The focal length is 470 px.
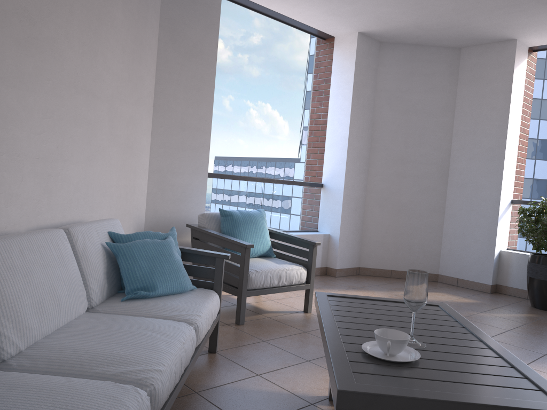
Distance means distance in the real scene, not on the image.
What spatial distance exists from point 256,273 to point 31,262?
6.38 ft

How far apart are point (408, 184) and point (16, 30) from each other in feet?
15.8

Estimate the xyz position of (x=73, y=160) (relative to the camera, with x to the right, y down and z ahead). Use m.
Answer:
(-1.07, -0.24, 2.55)

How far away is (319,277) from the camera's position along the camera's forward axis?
5.54 m

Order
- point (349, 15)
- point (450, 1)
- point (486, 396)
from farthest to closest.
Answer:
point (349, 15), point (450, 1), point (486, 396)

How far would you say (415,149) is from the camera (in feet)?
19.3

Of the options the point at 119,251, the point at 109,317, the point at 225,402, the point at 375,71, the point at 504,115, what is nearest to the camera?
the point at 109,317

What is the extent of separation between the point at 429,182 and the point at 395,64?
1525 mm

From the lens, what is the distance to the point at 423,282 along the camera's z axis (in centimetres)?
177

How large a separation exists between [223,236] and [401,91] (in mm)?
3424

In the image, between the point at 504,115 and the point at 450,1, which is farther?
the point at 504,115

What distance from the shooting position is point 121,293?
7.98 ft

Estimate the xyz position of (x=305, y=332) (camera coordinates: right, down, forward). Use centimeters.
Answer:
(23, 92, 340)

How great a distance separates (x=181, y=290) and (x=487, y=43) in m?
4.88

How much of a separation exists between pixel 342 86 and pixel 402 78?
2.61 ft

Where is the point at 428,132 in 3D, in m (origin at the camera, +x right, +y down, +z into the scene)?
(1.91, -0.90, 5.86)

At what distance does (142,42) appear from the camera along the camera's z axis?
3466mm

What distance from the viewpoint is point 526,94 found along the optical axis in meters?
5.66

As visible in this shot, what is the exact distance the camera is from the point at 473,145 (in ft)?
18.6

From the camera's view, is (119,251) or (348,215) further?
(348,215)

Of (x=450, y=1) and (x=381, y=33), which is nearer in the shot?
(x=450, y=1)

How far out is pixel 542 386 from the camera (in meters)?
1.49

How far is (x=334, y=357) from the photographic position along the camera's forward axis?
5.20ft
